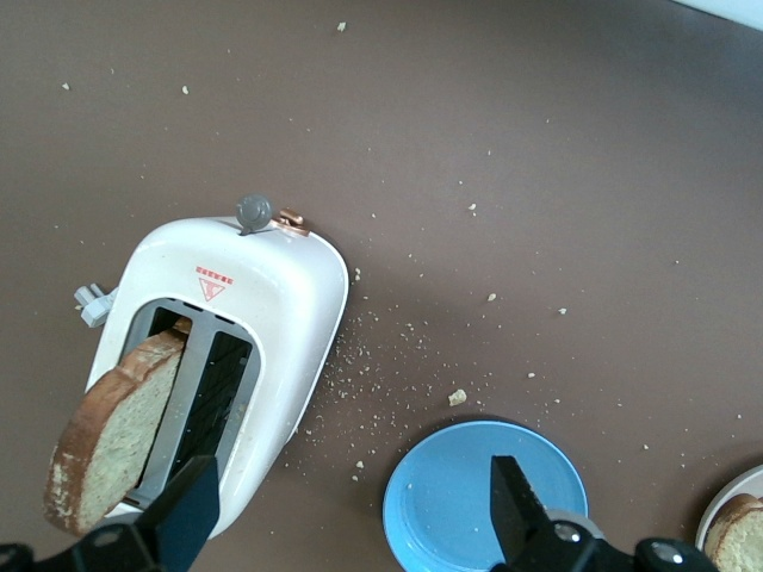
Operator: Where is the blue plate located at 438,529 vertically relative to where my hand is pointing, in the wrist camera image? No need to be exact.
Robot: Estimate: 21 centimeters down.
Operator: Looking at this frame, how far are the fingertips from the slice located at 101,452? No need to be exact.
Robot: About 16 centimeters.
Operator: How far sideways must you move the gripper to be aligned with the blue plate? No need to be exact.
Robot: 6 centimeters right.
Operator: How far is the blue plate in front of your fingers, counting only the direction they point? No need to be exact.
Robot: Estimated 29 centimeters.
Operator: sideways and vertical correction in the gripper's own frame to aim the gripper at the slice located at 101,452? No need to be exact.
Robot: Move the gripper 14 centimeters left and 3 centimeters down.
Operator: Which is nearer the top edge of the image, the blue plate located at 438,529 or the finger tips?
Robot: The finger tips are nearer the top of the image than the blue plate located at 438,529.
